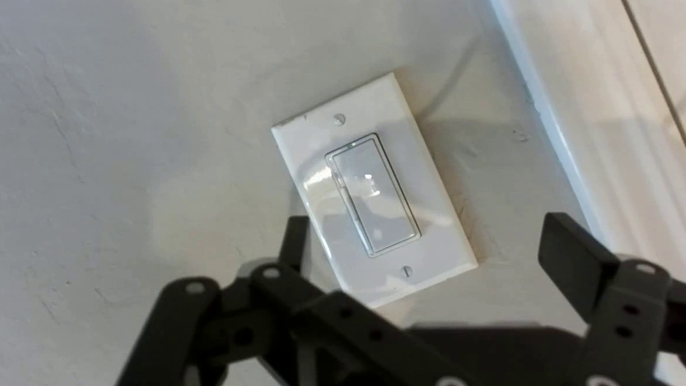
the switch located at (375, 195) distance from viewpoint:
0.245 meters
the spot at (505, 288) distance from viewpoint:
0.247 meters
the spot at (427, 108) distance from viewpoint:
0.246 meters
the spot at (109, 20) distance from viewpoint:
0.265 meters
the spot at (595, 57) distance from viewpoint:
0.227 meters
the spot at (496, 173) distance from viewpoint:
0.244 meters
